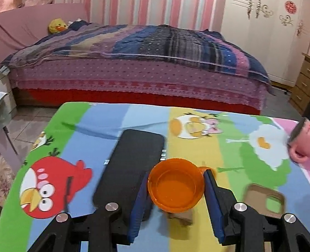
How far is the bed at (134, 68) from where the picture was taken? (in mm)
976

Taking depth into account, what's the distance between the black case at (131, 170) and the orange plastic bowl at (175, 188)? (in mm)
134

So how far away from us is the black case at (131, 170) in this picture? (in mm)
234

Okay, how far behind the orange plastic bowl at (175, 188) does the paper at (184, 218) sit? (in mm)
61

Estimate depth: the surface at (118, 113). (in mm)
363

distance camera the surface at (200, 2)
(in mm)
2152

